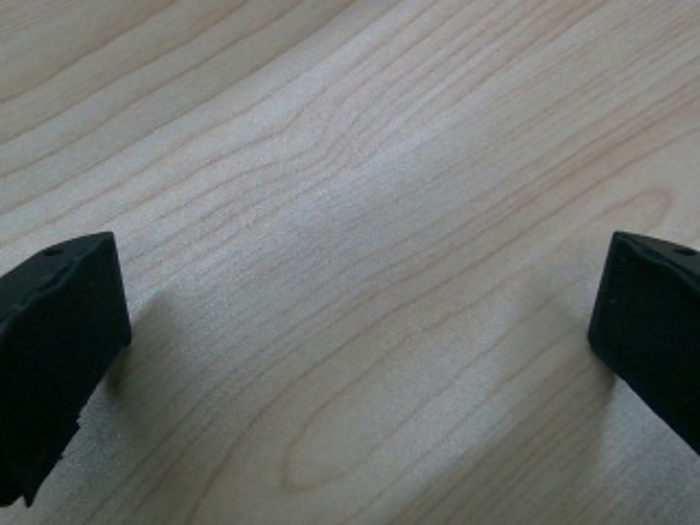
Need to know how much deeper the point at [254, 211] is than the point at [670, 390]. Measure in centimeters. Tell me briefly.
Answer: It's 3.4 cm deeper.
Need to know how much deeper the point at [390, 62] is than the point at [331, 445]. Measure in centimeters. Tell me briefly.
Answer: It's 3.5 cm deeper.
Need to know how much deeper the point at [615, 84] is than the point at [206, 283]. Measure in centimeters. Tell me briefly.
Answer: It's 2.7 cm deeper.
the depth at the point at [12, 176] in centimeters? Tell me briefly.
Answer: 10.6 cm.
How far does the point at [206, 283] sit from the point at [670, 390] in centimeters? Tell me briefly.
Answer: Somewhere around 8.5 cm.
